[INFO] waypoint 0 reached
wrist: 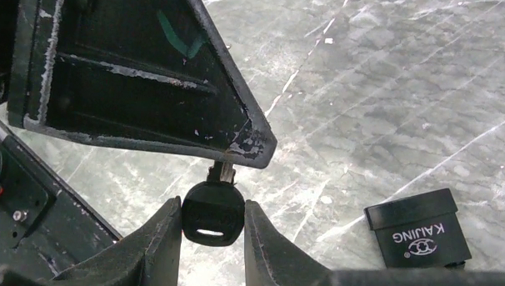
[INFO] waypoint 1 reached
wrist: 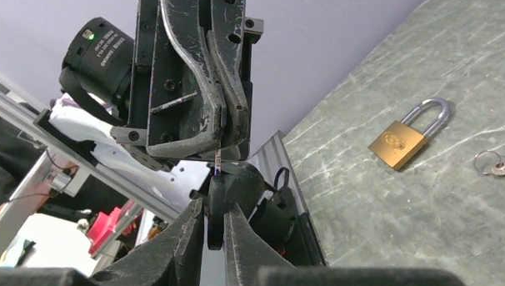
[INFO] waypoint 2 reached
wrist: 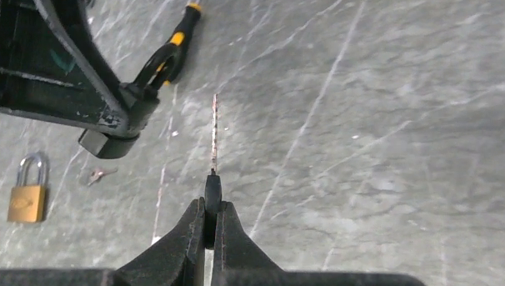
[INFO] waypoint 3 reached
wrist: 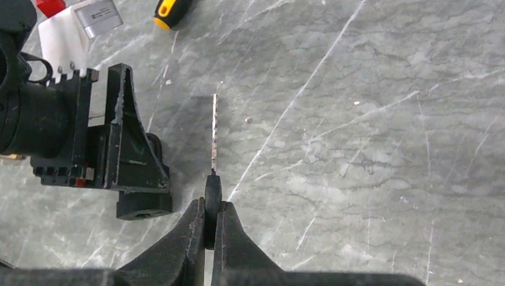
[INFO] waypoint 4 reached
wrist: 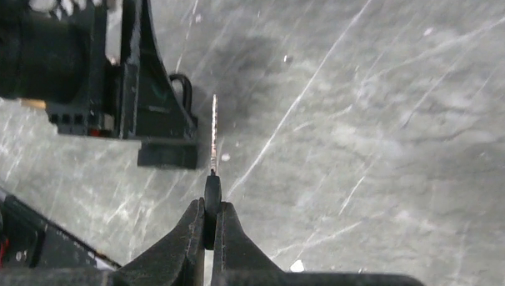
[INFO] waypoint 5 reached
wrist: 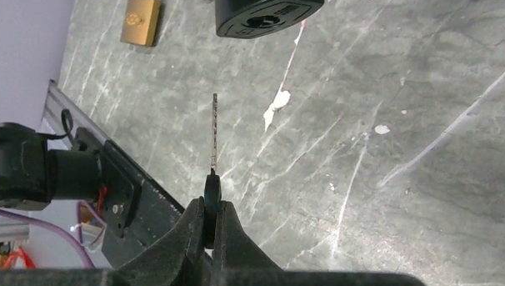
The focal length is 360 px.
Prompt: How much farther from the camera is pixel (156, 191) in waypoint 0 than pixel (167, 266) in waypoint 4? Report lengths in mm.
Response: 256

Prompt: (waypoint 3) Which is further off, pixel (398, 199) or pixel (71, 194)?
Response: pixel (71, 194)

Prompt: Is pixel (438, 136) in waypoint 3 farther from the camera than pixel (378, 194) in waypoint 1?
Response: No

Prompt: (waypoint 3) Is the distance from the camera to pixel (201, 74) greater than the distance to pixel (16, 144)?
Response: Yes

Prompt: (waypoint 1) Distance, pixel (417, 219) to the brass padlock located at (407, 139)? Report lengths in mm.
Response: 107

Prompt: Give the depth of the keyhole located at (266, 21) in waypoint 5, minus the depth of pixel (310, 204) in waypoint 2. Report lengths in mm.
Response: -189

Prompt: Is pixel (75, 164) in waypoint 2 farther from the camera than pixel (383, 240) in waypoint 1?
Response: Yes

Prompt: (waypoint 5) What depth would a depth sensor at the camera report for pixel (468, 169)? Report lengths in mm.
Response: 183

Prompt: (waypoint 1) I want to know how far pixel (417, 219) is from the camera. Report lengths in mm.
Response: 381

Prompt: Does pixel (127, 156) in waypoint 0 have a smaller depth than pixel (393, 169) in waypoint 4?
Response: No

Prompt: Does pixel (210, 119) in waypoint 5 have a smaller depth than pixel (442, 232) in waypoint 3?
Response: No

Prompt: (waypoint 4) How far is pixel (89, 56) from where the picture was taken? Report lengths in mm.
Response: 227

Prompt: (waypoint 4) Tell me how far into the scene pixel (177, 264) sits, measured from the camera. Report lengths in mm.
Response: 79

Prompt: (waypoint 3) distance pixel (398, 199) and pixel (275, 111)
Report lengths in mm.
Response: 128

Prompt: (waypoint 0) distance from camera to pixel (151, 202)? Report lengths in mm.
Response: 331

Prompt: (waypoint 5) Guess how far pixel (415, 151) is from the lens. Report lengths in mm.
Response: 201

